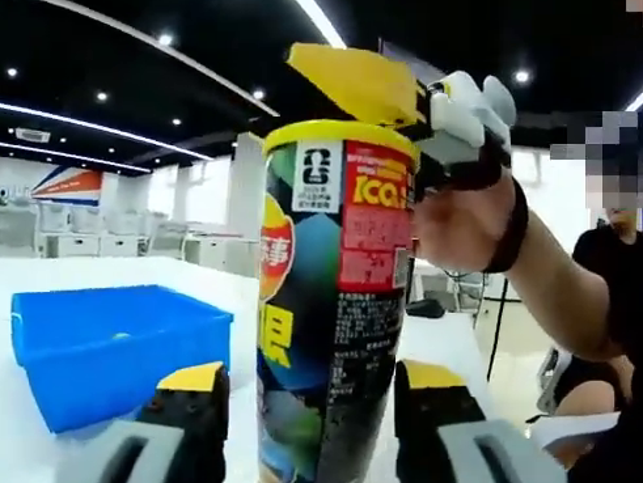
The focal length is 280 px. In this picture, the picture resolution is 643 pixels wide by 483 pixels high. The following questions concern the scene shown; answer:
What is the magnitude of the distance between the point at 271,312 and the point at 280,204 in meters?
0.03

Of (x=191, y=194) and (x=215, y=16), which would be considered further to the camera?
(x=191, y=194)

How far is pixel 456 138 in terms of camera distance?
0.366 feet

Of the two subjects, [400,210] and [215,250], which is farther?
[215,250]

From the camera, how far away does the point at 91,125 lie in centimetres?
335.2

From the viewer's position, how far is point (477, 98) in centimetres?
14.8

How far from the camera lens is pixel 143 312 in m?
0.32

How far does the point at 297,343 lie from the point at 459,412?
55 millimetres

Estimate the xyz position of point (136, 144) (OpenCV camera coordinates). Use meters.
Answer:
(-3.993, -2.084, 4.733)

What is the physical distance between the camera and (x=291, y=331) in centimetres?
8.0

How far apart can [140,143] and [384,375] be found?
6.44 metres

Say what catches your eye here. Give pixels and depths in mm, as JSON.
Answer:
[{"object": "chip container", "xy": [334, 335], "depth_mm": 78}]

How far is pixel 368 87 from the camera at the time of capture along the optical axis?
9.1 centimetres

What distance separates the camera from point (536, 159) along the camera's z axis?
3.60 meters

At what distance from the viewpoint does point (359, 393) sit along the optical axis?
0.262ft

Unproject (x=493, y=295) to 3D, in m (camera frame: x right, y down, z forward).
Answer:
(2.733, 0.868, 3.722)

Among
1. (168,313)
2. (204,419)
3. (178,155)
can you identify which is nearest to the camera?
(204,419)

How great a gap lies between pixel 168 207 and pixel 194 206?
2.381 ft
